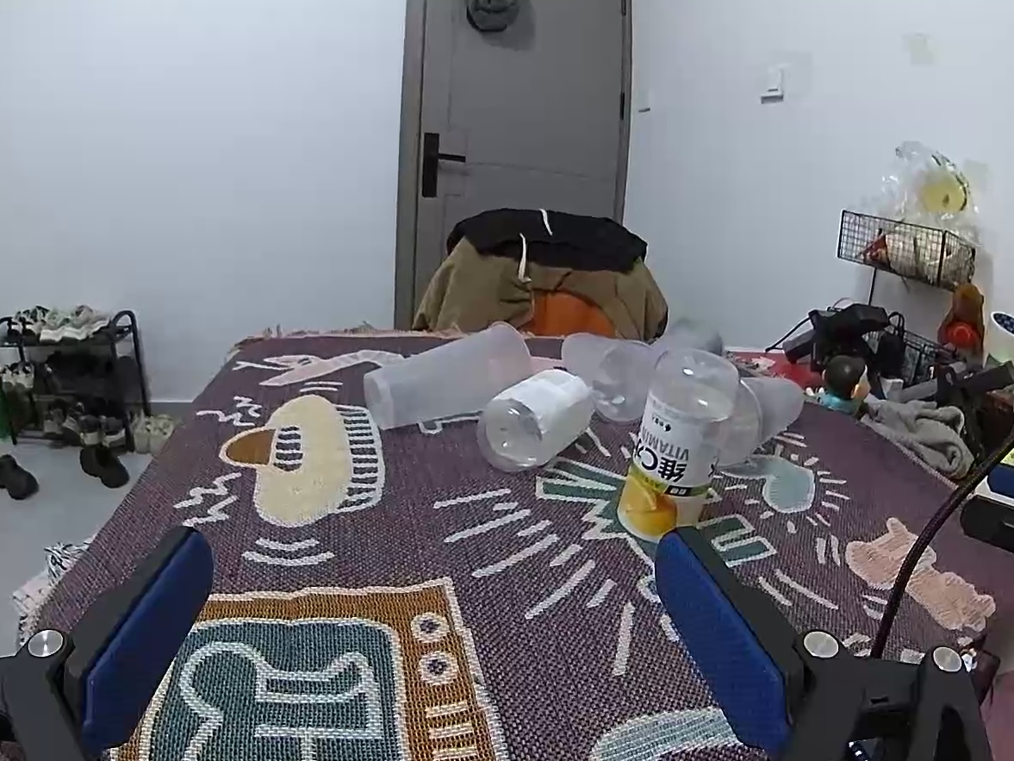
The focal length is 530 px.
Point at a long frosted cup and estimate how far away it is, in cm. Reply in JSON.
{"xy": [444, 383], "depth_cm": 50.3}
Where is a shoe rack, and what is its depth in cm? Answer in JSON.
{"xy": [69, 370], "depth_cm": 169.7}
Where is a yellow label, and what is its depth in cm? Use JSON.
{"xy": [675, 456], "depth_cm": 31.8}
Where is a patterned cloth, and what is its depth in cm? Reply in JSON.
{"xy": [339, 552], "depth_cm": 33.1}
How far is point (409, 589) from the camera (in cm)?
30.4
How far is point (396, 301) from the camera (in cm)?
200.6
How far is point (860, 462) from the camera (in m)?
0.436
